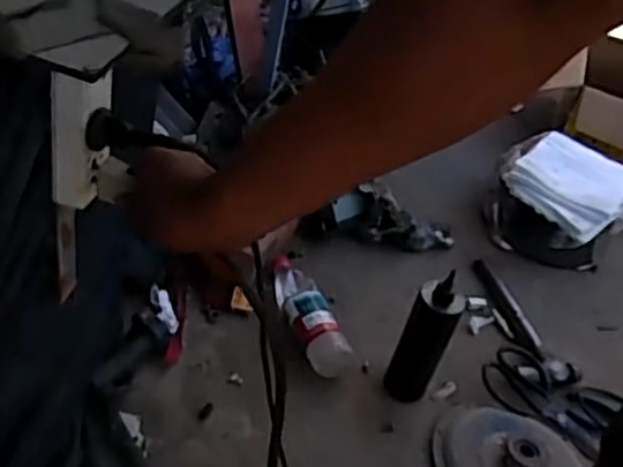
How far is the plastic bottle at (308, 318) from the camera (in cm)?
114.5
